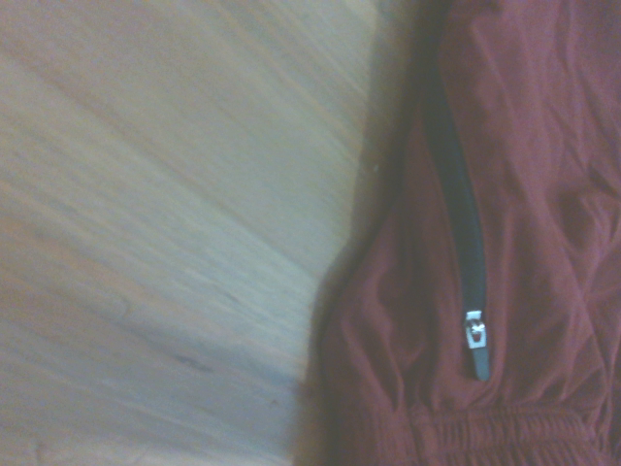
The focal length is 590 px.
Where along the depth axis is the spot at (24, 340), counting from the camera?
Around 11.5 cm.
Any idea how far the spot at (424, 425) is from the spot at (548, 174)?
16.3 cm
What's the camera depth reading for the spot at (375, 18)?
20.5 cm or so.
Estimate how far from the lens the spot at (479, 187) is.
Around 18.5 cm.
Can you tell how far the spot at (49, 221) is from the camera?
12.1 cm.
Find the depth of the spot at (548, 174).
Close to 28.8 cm.
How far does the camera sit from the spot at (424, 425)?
17.7 cm, roughly.
